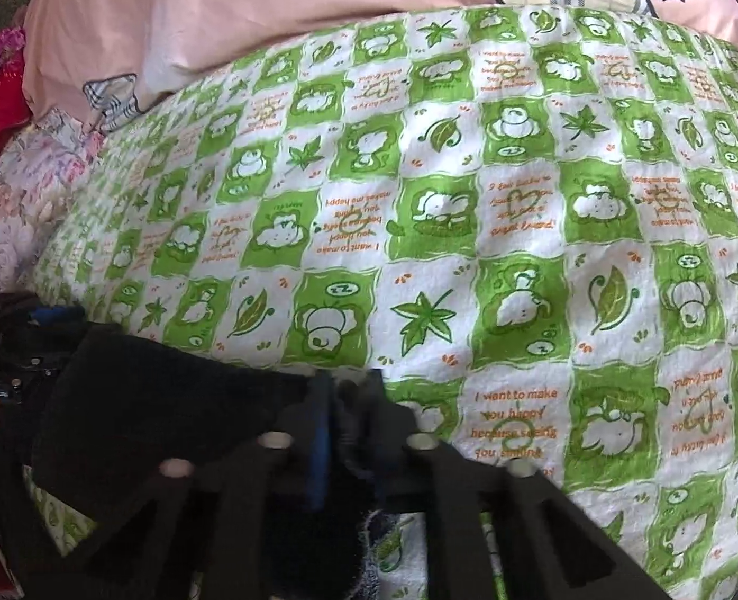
| the spot at (191, 516) or the spot at (365, 208) nearer camera | spot at (191, 516) |
| the green-checked bedsheet at pixel (508, 242) depth value (cm) | 11.6 |
| true distance the spot at (260, 463) to the spot at (365, 208) (cm) | 11.2 |
| real distance the green-checked bedsheet at pixel (508, 242) to the spot at (525, 251) (cm) | 0.8 |
